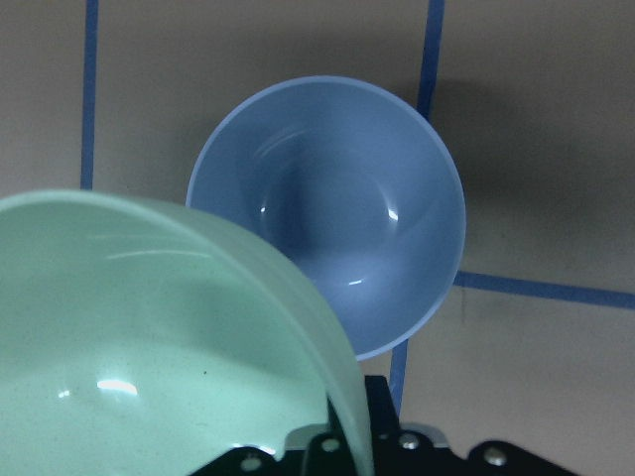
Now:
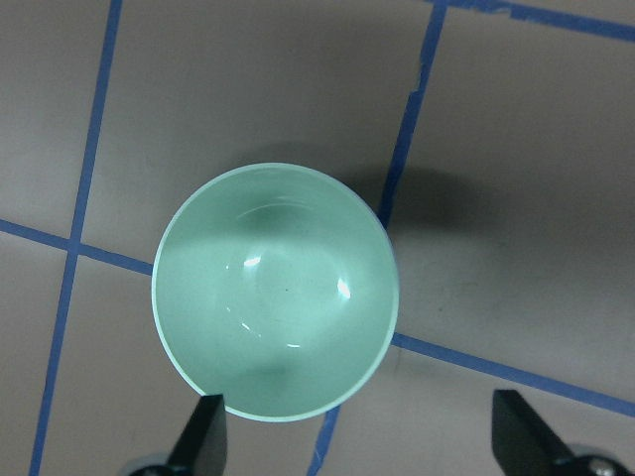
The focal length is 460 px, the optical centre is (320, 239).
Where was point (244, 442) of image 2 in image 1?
hidden
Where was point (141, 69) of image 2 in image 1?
[128, 28]
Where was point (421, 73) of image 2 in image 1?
out of view
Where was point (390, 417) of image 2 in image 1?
[464, 369]
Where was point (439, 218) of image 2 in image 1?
[485, 131]
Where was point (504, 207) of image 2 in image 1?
[560, 104]
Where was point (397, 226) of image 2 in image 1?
hidden
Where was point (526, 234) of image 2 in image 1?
[590, 131]
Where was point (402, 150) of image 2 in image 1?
[431, 60]
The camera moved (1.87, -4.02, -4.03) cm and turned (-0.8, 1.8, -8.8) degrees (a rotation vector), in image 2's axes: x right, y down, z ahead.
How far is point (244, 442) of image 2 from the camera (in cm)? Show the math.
Same point in image 1: hidden, so can't triangulate
Estimated depth ≈ 36.8 cm
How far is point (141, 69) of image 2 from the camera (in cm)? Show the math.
Same point in image 1: (128, 28)
Lens distortion: small
Without the rotation = (128, 28) rotated by (0.8, -1.8, 8.8) degrees = (145, -11)
Parallax in y = -11 - 69 = -80 px
Pixels from centre = -11 - 239 = -250 px
Depth = (focal length × move down - pixels from centre × move ahead) / parallax = (460 × (-4.02) - (-250) × (-4.03)) / (-80) = (-1849.2 - 1007.5) / (-80) = -2856.7 / (-80) = 35.7 cm
